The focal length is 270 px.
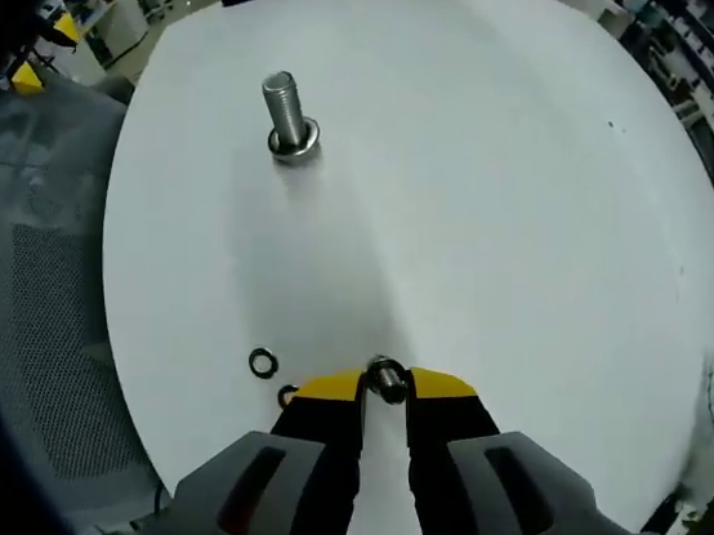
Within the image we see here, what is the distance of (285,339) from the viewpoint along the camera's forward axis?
0.157 metres

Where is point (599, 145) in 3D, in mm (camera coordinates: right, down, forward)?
(274, -135, 193)

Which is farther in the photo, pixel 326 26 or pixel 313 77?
pixel 326 26

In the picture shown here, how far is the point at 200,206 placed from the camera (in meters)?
0.176

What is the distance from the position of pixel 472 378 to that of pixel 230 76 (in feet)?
1.112

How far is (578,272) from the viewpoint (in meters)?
0.163

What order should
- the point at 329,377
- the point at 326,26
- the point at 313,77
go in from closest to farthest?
1. the point at 329,377
2. the point at 313,77
3. the point at 326,26

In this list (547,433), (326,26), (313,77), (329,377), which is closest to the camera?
(329,377)

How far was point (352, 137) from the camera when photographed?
18.7 cm

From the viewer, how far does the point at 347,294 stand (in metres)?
0.163

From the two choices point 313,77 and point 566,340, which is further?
point 313,77

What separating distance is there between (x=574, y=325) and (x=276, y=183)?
24.4cm

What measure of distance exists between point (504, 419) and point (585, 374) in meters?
0.082

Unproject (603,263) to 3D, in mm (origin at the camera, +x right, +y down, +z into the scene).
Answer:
(212, 1, 165)

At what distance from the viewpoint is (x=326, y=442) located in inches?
2.56

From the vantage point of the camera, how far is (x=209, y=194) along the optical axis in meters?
0.178

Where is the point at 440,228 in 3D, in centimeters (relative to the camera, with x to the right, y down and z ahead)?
(5.4, -2.5, 17.1)

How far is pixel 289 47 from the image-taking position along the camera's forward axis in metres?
0.216

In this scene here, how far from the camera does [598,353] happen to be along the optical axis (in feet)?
0.489

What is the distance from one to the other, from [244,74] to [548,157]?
1.000 ft

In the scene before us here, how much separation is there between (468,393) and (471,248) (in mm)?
109

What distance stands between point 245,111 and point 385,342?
21.5 centimetres

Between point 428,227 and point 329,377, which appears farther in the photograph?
point 428,227
